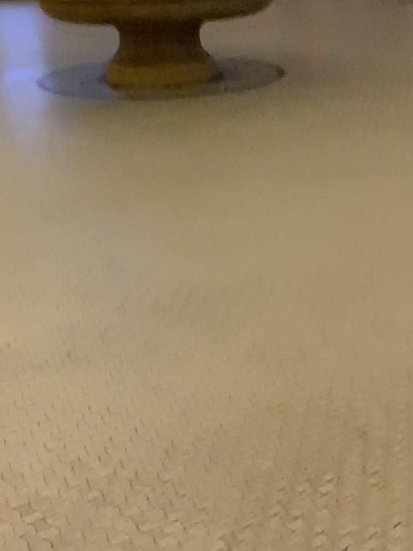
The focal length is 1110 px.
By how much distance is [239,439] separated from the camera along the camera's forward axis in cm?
302

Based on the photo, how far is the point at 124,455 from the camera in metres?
2.95

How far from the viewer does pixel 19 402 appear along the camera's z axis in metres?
3.26

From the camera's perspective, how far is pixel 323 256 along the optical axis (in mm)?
4386

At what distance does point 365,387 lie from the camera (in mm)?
3293

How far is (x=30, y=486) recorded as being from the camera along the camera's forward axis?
281 centimetres

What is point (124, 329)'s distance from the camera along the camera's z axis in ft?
12.4

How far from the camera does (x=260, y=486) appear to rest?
2785mm
